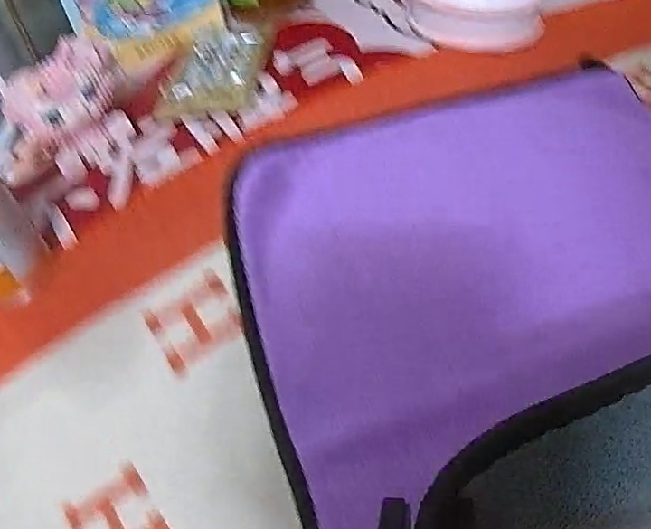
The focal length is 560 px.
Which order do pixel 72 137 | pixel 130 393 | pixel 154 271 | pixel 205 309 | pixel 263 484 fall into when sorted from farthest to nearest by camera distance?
pixel 72 137 → pixel 154 271 → pixel 205 309 → pixel 130 393 → pixel 263 484

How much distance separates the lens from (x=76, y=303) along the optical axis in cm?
30.1

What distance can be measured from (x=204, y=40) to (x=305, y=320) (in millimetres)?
295

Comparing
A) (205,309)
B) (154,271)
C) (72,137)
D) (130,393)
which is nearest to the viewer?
(130,393)

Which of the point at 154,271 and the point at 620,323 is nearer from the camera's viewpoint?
the point at 620,323

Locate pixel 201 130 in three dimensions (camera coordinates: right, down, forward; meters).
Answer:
(-0.087, -0.094, 0.373)

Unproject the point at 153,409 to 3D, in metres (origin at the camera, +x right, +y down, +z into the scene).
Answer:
(-0.084, 0.066, 0.253)

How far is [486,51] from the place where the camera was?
38.4 centimetres

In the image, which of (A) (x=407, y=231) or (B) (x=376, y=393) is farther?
(A) (x=407, y=231)

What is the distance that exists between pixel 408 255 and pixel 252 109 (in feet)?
0.566

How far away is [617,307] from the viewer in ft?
0.797

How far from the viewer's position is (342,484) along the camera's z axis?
0.214 metres

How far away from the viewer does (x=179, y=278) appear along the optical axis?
0.297 metres

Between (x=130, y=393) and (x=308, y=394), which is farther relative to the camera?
(x=130, y=393)

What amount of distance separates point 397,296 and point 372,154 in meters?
0.098

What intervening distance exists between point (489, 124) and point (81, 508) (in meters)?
0.308

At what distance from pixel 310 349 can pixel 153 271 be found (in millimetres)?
110

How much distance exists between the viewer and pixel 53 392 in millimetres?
269

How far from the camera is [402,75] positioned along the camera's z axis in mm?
375

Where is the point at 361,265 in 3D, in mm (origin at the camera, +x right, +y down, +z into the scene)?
(18, 0, 276)

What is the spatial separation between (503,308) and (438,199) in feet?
0.243

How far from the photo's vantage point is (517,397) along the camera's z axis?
22.5cm

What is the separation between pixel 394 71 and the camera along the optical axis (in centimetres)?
38.1
